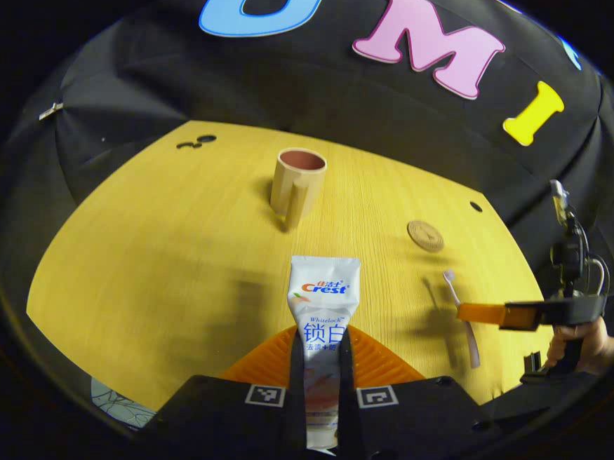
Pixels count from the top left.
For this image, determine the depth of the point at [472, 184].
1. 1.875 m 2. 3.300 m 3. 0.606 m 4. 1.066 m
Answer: 3
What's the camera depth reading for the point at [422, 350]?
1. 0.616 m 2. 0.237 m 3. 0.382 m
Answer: 2
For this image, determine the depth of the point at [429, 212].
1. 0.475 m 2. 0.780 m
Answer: 1
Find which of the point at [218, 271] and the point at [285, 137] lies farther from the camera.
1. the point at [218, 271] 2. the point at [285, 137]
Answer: 2
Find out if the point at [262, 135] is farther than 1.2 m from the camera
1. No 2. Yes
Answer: 1
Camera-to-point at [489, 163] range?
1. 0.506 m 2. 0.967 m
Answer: 1
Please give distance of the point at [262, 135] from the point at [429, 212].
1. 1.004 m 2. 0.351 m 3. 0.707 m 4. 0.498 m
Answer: 4
